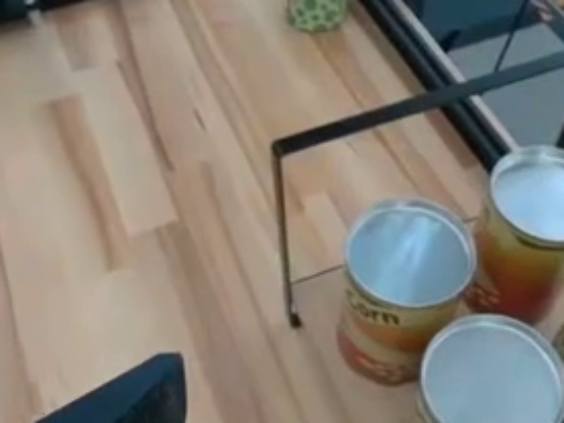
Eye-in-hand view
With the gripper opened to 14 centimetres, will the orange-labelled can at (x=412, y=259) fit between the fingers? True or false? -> True
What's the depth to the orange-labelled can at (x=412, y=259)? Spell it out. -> Thirty-four centimetres
